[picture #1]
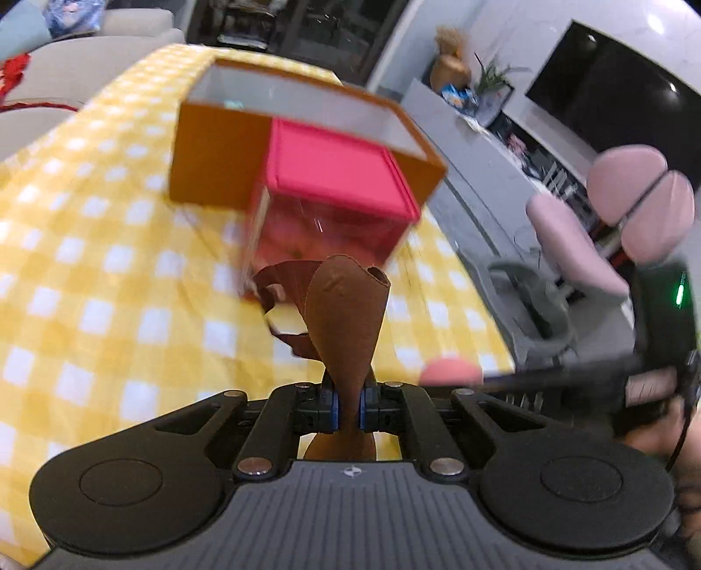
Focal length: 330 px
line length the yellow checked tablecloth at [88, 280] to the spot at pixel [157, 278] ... 65 mm
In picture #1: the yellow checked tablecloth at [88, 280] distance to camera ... 204 mm
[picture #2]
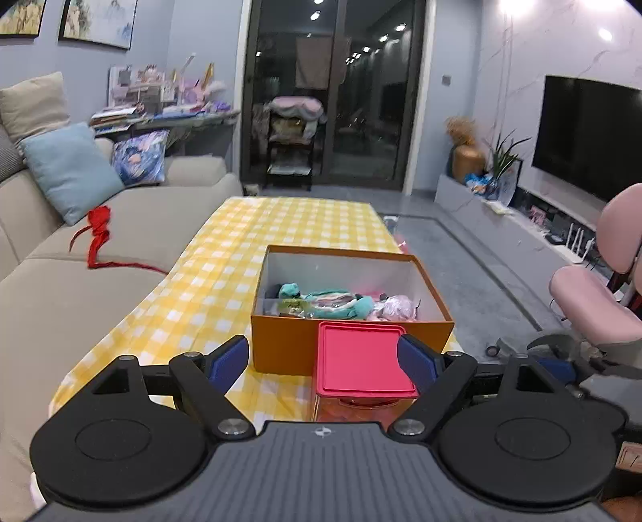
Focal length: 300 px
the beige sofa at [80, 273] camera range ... 564 mm
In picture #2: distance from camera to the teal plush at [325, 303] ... 526 mm
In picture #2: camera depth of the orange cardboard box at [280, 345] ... 395 mm
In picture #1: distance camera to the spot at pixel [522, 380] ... 149 mm
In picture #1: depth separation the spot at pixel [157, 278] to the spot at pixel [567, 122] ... 1044 mm
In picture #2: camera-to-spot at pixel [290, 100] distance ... 2185 mm
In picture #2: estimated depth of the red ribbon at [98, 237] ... 685 mm
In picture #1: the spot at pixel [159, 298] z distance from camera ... 227 mm
